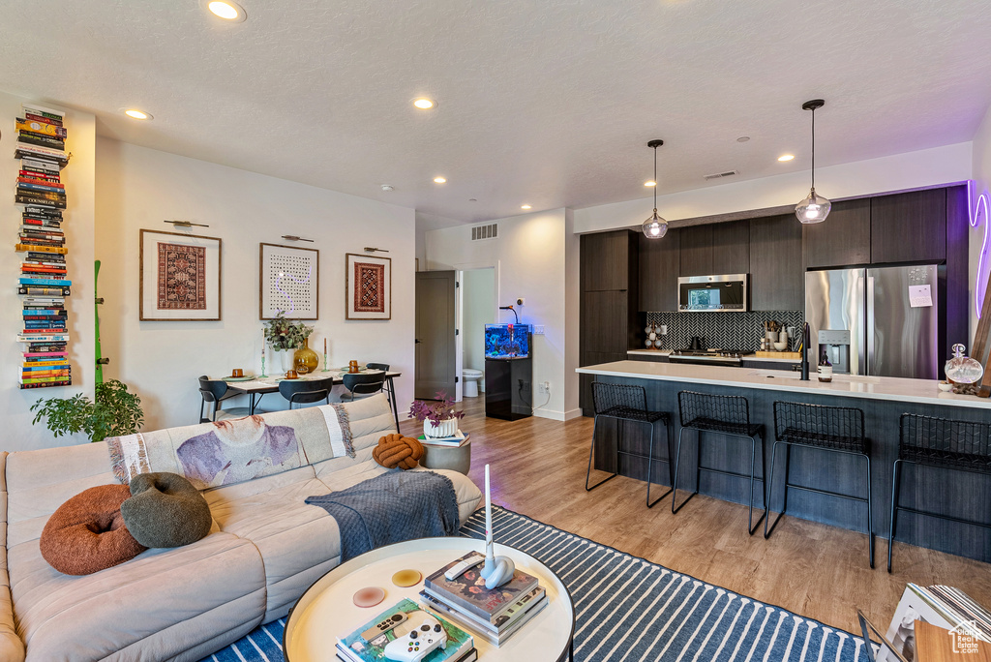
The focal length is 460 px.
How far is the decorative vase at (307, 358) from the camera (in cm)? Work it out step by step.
Endpoints: (306, 337), (306, 373)
Actual span ≈ 36.9 cm
Span in the image = 373 - 337 = 36 px
Distance = focal length · actual span / span in the image = 460 · 36.9 / 36 = 471.5 cm
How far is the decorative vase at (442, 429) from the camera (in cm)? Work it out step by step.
Endpoints: (423, 428), (458, 427)
Actual span ≈ 23.2 cm
Span in the image = √((458 - 423)² + (428 - 427)²) = 35 px
Distance = focal length · actual span / span in the image = 460 · 23.2 / 35 = 304.9 cm
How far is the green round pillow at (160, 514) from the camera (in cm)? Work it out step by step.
Endpoints: (120, 511), (210, 511)
Actual span ≈ 35.8 cm
Span in the image = 210 - 120 = 90 px
Distance = focal length · actual span / span in the image = 460 · 35.8 / 90 = 183.0 cm
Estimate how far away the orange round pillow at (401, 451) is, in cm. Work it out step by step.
Endpoints: (372, 451), (423, 451)
Actual span ≈ 31.1 cm
Span in the image = 423 - 372 = 51 px
Distance = focal length · actual span / span in the image = 460 · 31.1 / 51 = 280.5 cm
